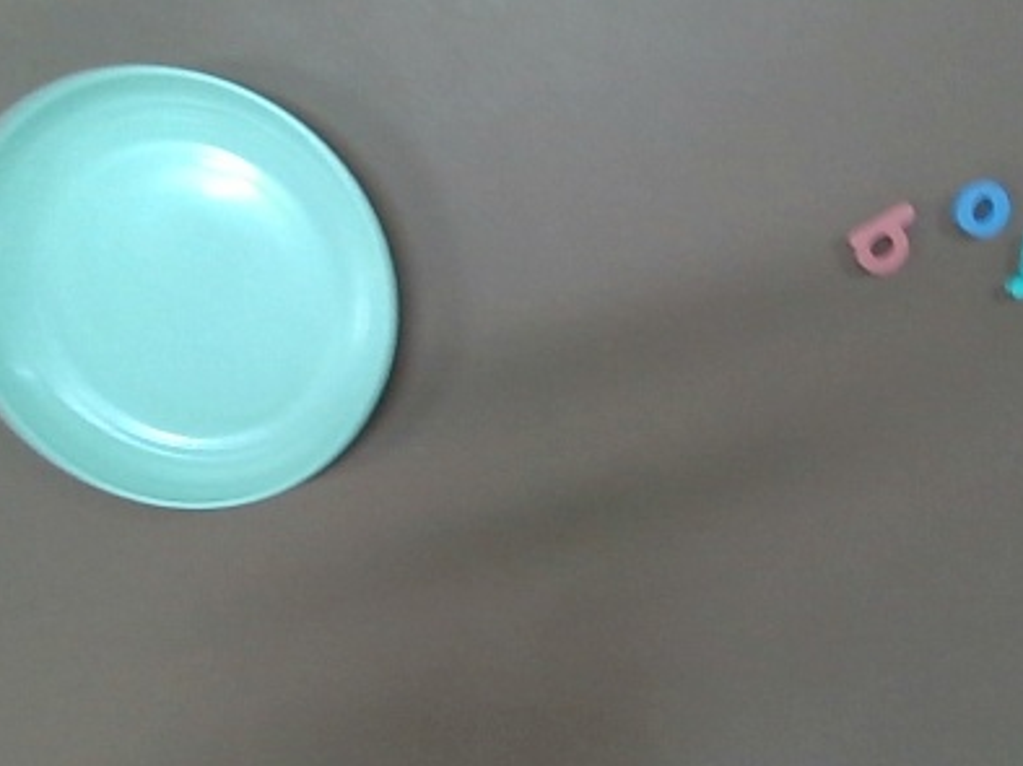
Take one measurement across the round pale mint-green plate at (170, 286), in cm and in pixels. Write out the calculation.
True size: about 19.6 cm
Opposite edges: (75, 473), (262, 99)
Apparent size = sqrt((262 - 75)^2 + (473 - 99)^2) = 418 px
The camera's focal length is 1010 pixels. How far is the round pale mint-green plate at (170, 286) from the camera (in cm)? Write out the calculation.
Depth = focal length * true size / apparent size = 1010 * 19.6 / 418 = 47.4 cm
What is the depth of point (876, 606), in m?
0.533
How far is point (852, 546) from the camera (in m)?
0.523
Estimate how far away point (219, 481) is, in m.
0.485
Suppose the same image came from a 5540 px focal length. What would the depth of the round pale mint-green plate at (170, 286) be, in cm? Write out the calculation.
Depth = focal length * true size / apparent size = 5540 * 19.6 / 418 = 259.8 cm
